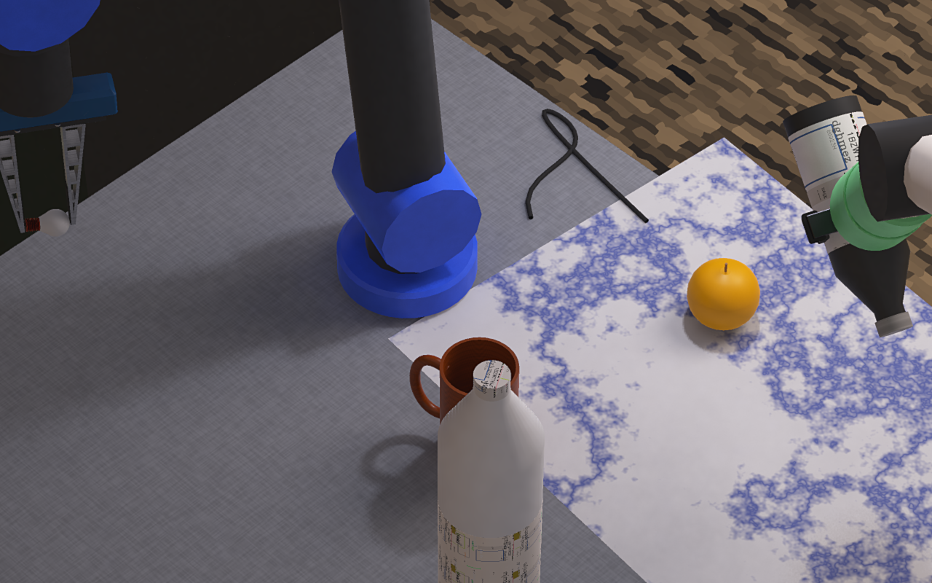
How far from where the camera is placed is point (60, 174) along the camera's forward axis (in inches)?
154.53

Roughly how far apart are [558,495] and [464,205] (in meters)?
0.285

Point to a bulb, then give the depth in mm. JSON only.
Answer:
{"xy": [49, 223], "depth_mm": 2751}

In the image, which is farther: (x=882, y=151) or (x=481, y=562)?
(x=481, y=562)

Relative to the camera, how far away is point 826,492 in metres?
2.847

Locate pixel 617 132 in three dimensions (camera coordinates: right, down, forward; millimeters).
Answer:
(215, -225, 4495)

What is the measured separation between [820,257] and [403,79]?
497mm

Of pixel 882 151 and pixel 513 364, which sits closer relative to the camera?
pixel 882 151

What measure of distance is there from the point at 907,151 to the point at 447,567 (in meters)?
0.555

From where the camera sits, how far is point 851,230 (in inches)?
102.05

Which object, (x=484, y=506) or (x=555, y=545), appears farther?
(x=555, y=545)

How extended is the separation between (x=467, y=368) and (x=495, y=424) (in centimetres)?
30.4

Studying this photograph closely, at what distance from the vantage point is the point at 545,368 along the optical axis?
294.6 cm

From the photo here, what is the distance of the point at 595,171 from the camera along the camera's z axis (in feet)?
10.212

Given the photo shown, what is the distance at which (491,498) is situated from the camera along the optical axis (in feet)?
8.452

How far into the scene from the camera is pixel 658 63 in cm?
459.1

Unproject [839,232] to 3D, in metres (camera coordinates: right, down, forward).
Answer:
(0.310, -0.049, 2.622)

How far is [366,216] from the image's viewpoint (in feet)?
9.580
